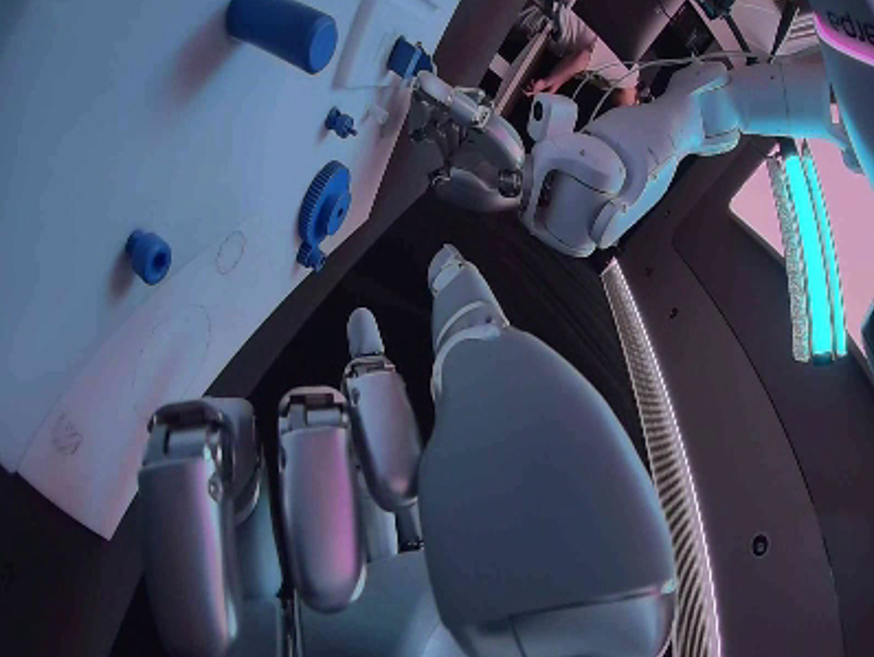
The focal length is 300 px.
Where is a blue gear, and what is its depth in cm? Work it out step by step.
Position in the image: (326, 205)
Opposite edges: (299, 261), (343, 168)
Apparent size = √((343 − 299)² + (261 − 168)²) = 103 px
True size ≈ 7.4 cm
Depth = focal length × true size / apparent size = 300 × 7.4 / 103 = 21.6 cm
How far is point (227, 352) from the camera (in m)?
0.19
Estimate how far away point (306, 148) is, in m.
0.16
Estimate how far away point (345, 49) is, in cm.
13.1
